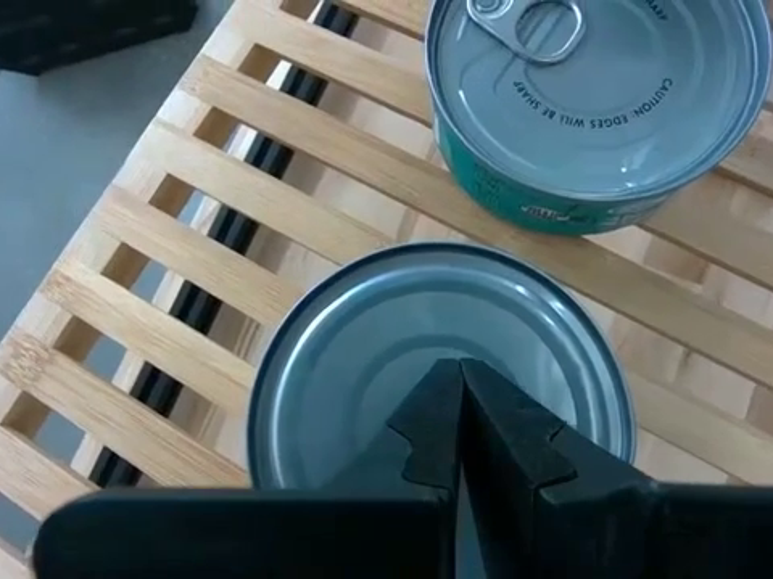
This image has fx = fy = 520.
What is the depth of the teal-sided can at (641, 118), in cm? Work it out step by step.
True span ≈ 7.5 cm
Edges: (435, 118), (756, 118)
Span in the image = 756 - 435 = 321 px
Distance from the camera = focal length · true span / span in the image = 520 · 7.5 / 321 = 12.1 cm
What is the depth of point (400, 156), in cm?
16.3
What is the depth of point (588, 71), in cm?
13.0
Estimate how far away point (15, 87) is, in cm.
137.5
